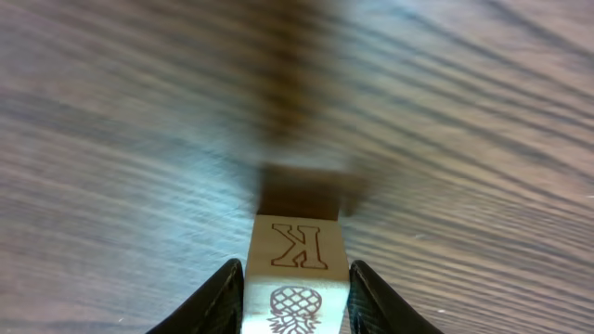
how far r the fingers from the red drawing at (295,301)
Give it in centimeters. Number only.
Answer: 0.9
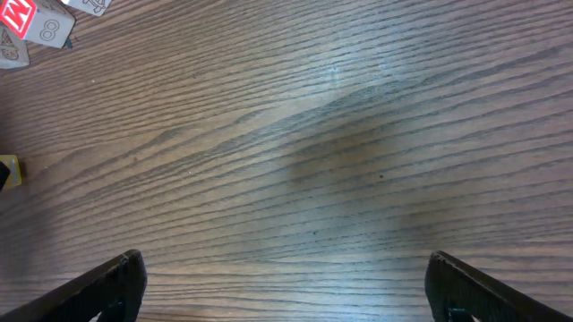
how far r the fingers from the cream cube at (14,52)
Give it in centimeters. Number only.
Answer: 31.7
